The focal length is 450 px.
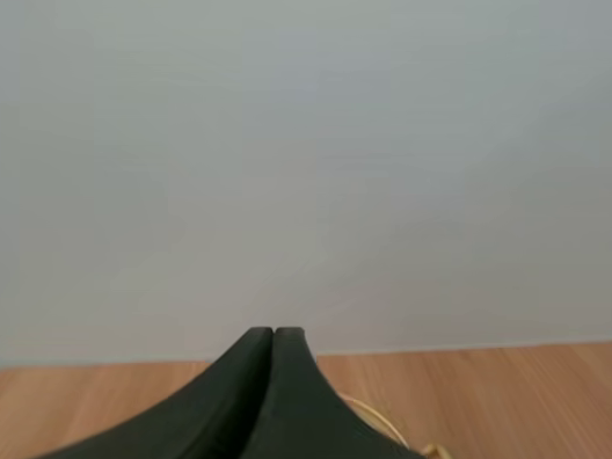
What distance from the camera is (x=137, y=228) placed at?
16.75 inches

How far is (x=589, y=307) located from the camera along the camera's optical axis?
50.6cm

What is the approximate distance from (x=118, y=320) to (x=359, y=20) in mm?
374

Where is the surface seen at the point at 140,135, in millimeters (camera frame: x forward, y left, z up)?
(381, 137, 79)

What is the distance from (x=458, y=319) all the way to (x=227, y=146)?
0.316m

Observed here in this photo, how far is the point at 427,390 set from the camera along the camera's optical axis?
0.460 meters

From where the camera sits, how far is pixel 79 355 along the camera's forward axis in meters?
0.499

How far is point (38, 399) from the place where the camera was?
467 millimetres

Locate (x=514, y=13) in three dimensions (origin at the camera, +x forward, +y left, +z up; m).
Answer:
(0.348, -0.164, 0.171)

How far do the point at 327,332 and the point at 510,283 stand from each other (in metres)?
0.208

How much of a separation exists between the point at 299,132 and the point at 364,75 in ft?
0.233

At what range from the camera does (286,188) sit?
0.413 meters

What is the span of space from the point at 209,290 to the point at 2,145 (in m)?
0.218

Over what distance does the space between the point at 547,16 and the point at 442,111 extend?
10.8cm

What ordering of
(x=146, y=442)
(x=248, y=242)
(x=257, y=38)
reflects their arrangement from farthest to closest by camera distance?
(x=248, y=242)
(x=257, y=38)
(x=146, y=442)

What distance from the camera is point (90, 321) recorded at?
1.565ft

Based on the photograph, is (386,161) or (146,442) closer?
(146,442)

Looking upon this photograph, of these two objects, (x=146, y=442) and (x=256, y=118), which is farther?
(x=256, y=118)

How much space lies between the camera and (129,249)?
437 millimetres

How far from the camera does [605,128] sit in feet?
1.323

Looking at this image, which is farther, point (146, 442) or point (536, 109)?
point (536, 109)

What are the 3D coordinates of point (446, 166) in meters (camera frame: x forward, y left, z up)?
(0.412, -0.130, 0.058)

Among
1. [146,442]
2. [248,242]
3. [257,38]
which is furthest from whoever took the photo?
[248,242]
